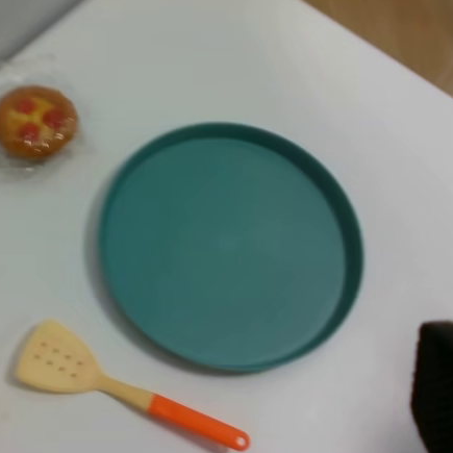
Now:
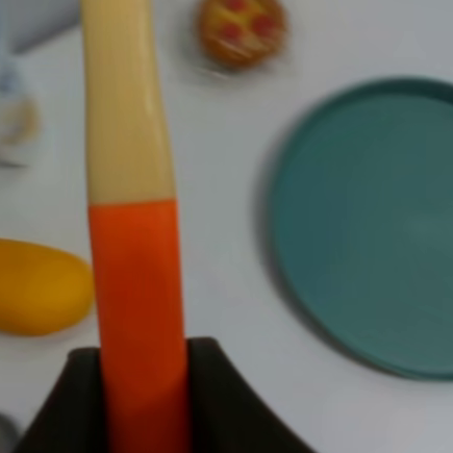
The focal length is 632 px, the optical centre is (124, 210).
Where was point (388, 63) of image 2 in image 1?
[163, 123]
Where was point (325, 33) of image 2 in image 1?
[106, 112]
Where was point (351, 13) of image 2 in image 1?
[121, 90]
